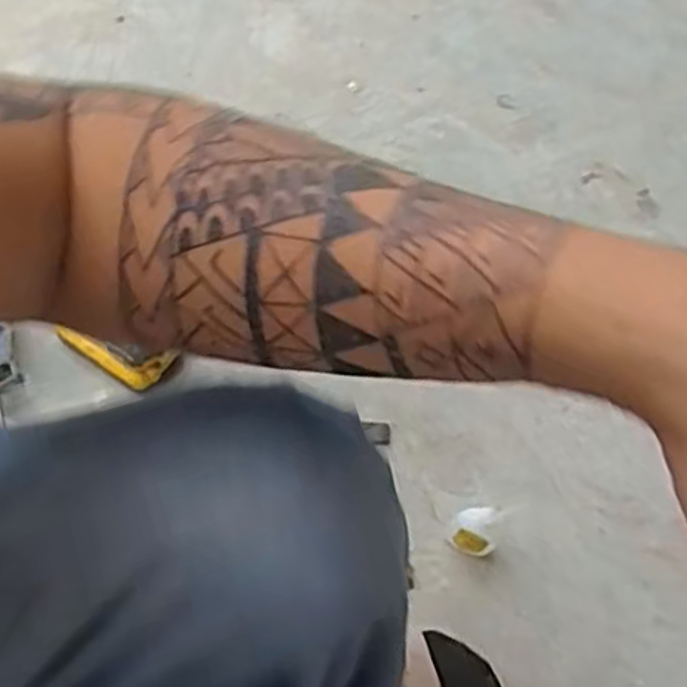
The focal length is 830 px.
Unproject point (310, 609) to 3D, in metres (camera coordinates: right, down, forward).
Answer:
(-0.013, 0.096, 0.322)

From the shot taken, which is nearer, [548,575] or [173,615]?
[173,615]

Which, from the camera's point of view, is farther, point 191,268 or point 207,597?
point 207,597

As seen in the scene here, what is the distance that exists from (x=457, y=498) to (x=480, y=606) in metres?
0.101

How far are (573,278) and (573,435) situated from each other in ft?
2.376

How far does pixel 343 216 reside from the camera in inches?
9.83

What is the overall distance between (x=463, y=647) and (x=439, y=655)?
2.2cm

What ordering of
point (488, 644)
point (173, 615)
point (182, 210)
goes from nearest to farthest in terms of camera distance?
point (182, 210), point (173, 615), point (488, 644)

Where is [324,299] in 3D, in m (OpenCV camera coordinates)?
(-0.006, -0.014, 0.257)

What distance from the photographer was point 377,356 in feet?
0.878

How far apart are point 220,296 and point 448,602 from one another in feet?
2.020

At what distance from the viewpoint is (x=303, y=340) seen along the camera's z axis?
0.272 m

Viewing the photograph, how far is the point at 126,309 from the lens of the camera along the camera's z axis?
0.929ft

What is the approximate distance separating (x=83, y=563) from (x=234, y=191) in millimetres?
153

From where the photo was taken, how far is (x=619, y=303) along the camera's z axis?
215mm

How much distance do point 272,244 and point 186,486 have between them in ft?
0.354

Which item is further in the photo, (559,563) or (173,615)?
(559,563)

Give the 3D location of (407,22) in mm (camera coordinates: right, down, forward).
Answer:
(95, -478, 1191)

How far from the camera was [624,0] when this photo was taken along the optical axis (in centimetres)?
124.5

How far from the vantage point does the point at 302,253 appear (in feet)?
0.835

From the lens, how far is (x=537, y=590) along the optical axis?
83.7cm

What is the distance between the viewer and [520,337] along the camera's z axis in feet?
0.776

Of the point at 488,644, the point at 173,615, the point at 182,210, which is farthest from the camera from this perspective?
the point at 488,644
